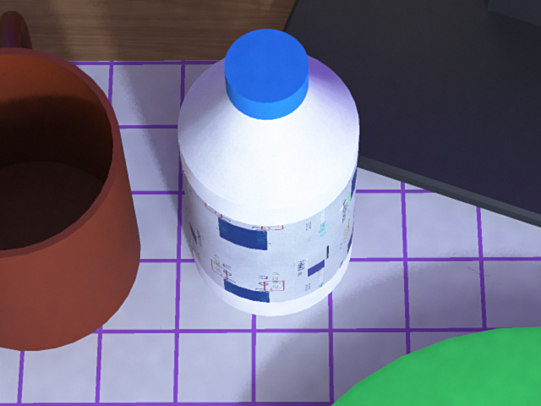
Q: Out of the spot at pixel column 161, row 67 and the bottle located at column 270, row 175, which is closer in?
A: the bottle located at column 270, row 175
Q: What distance separates the bottle located at column 270, row 175 from the spot at pixel column 161, row 67? A rough figure will do.
A: 17 centimeters
Q: The spot at pixel column 537, row 365 — depth? A rough figure will do.
A: 75 centimeters
Q: How far is the mug located at column 52, row 194 away from the spot at pixel column 207, row 248? A rough figure will do.
A: 9 centimeters
Q: is the camera less than 100 centimeters away from the mug located at column 52, row 194
A: yes
Q: distance from camera to the spot at pixel column 207, row 248? A rough figure will do.
A: 75 centimeters
Q: Give the depth of the spot at pixel column 471, row 174 relative to the camera. A rough figure will do.
A: 80 centimeters
